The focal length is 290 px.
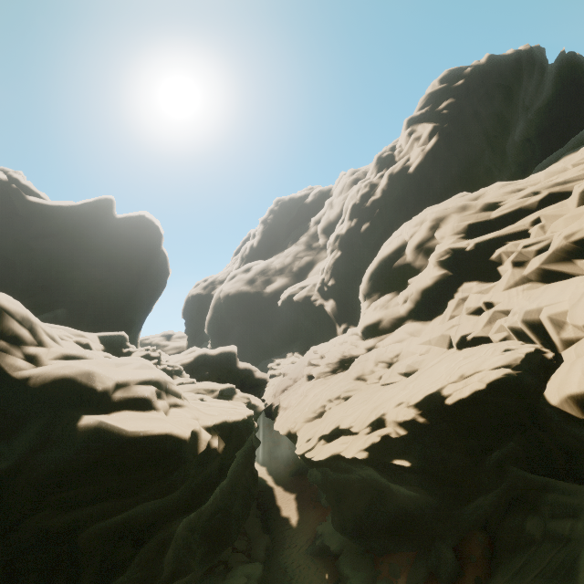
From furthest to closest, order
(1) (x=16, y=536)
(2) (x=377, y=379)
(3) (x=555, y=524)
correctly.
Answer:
(2) (x=377, y=379)
(3) (x=555, y=524)
(1) (x=16, y=536)

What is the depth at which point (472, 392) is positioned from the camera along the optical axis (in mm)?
10109

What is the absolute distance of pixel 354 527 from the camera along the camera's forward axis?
1752 centimetres

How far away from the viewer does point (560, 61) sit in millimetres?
45094

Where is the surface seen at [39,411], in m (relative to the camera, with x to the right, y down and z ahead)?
(-5.34, 2.54, 6.18)

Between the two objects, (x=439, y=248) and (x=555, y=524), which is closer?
(x=555, y=524)

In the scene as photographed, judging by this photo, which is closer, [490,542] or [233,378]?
[490,542]

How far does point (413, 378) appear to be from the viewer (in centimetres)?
1582

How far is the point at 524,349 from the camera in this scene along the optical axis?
11.2 metres

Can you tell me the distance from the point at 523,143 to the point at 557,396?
50.8 metres

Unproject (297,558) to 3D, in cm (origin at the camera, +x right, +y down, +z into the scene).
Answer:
(46, 2084, 2280)

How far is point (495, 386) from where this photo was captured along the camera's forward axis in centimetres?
1016

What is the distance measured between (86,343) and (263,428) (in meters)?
47.4

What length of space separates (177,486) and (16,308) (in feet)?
18.1

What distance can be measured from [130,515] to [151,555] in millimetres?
2429

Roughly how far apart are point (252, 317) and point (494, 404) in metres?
61.8

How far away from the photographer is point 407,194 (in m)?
41.5

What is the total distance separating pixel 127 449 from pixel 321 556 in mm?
24752

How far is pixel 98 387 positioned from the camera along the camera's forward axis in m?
6.27

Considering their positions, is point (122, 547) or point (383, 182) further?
point (383, 182)

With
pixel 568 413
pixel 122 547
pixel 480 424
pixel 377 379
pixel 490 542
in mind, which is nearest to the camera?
pixel 122 547

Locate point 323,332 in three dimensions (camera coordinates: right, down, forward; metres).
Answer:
(5.46, 7.04, 50.62)

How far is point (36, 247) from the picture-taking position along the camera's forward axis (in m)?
33.4
